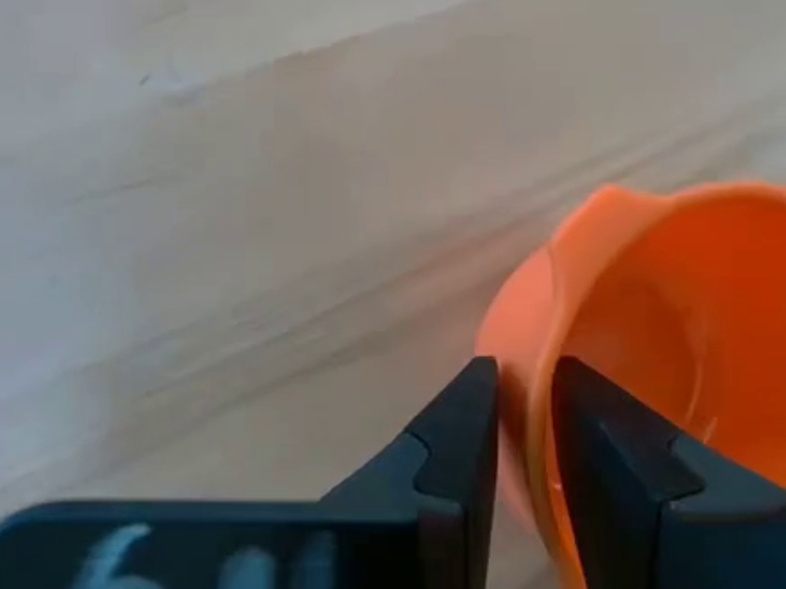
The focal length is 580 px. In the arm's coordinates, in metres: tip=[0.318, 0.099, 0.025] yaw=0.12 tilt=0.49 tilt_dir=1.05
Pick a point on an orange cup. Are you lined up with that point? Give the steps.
Orange cup: at (743, 369)
Spot straight below the gripper: (474, 366)
Gap right in the picture ~ 0.063 m
Gap up in the picture ~ -0.002 m
Picture right, in the arm's axes = (cos(yaw), sin(yaw)) = (cos(0.12), sin(0.12)) = (0.993, 0.120)
Picture up, in the arm's axes = (-sin(yaw), cos(yaw)) = (-0.120, 0.993)
Move = gap right * picture right + gap up * picture up = 0.063 * (0.993, 0.120) + (-0.002) * (-0.120, 0.993) = (0.063, 0.006) m
Goal = tip + move = (0.318, 0.099) + (0.063, 0.006) = (0.381, 0.105) m
Distance to move = sqrt(0.063**2 + 0.006**2) = 0.063 m
Lined up (within 0.02 m)? 0.063 >= 0.02, so no
